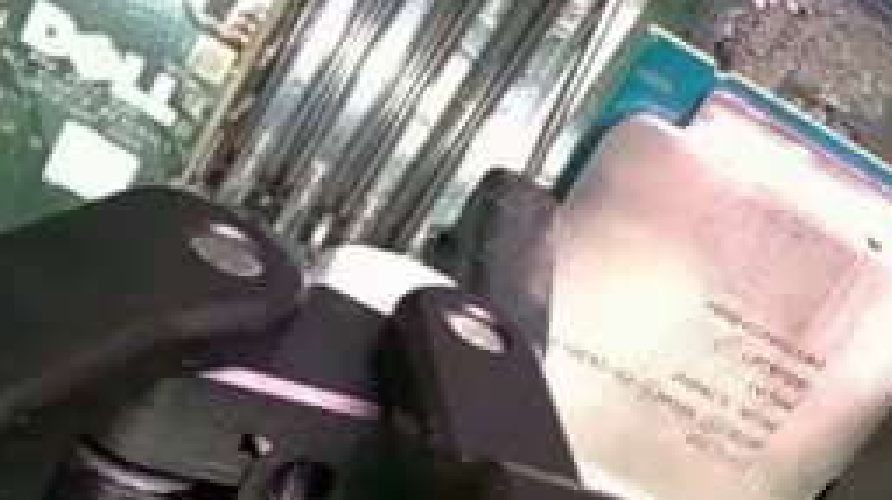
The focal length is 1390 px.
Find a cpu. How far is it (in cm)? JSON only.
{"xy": [739, 340], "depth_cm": 14.6}
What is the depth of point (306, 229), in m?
0.233
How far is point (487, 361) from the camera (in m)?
0.108
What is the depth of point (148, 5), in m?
0.218
